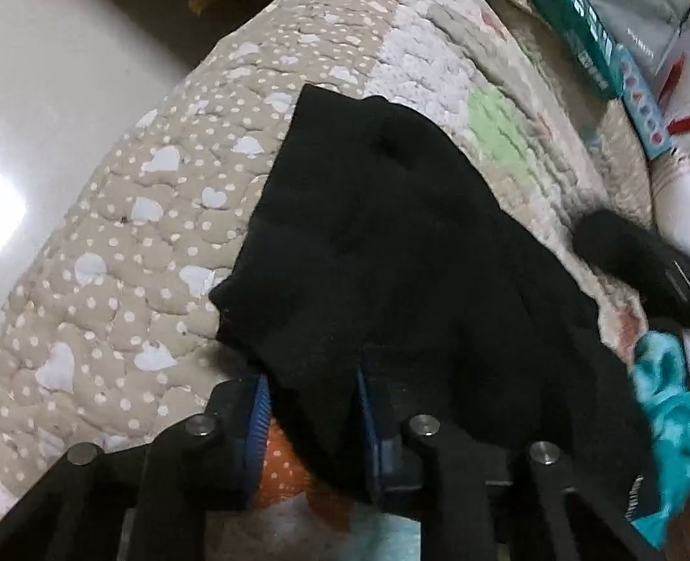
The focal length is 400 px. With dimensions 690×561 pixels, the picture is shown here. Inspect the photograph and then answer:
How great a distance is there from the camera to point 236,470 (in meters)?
0.070

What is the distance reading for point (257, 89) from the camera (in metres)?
0.166

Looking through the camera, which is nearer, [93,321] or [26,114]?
[93,321]

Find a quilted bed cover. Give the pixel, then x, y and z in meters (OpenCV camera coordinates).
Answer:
[109, 301], at (-0.076, 0.008, 0.112)

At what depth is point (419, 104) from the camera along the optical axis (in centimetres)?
20.0

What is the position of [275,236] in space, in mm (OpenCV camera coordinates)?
(-21, -13, 116)

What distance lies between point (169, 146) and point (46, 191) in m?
0.338

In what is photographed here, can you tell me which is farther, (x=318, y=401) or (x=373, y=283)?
(x=373, y=283)

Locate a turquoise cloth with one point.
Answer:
(668, 410)

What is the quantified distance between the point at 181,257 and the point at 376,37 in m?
0.175

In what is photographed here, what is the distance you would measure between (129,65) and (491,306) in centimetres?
53.4

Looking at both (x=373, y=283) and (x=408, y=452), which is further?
(x=373, y=283)

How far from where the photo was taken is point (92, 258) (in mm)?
116

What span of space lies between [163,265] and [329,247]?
5.6 cm

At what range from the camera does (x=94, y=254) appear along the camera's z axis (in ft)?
0.384

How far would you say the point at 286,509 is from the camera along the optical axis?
112 mm

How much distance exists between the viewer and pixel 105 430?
9.8cm

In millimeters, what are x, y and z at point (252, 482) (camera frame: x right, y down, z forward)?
(-19, 43, 74)

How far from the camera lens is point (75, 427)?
9.6 cm
